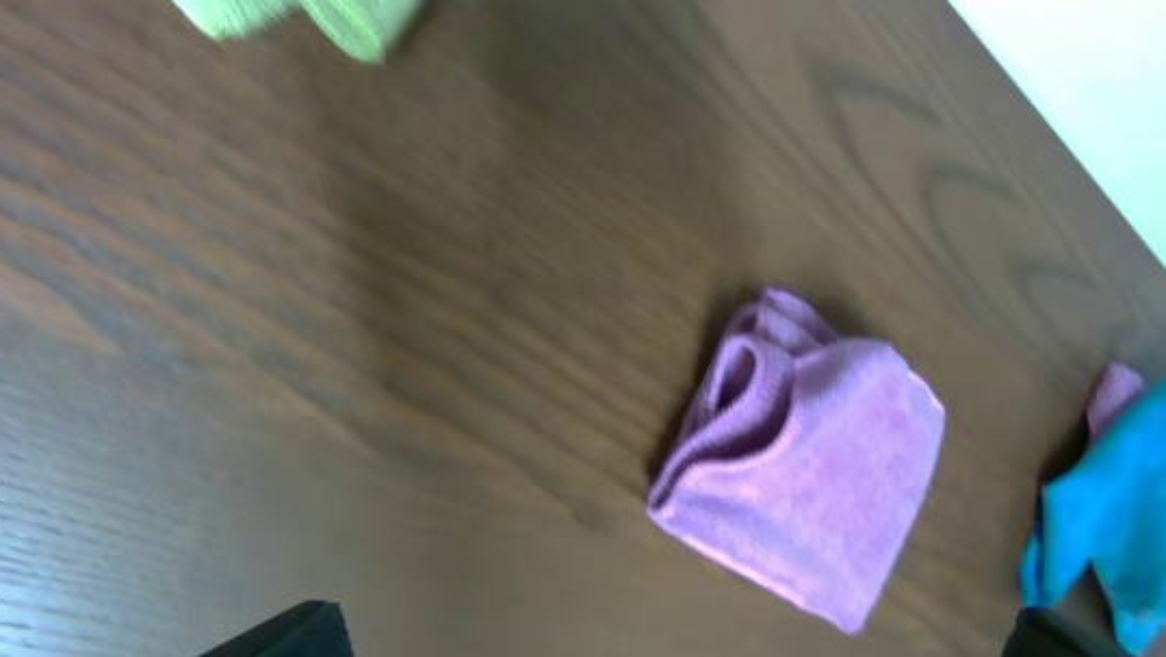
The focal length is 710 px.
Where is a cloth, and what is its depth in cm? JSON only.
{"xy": [789, 486], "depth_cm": 31.1}
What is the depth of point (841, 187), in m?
0.367
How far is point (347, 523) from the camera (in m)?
0.244
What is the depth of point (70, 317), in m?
0.200
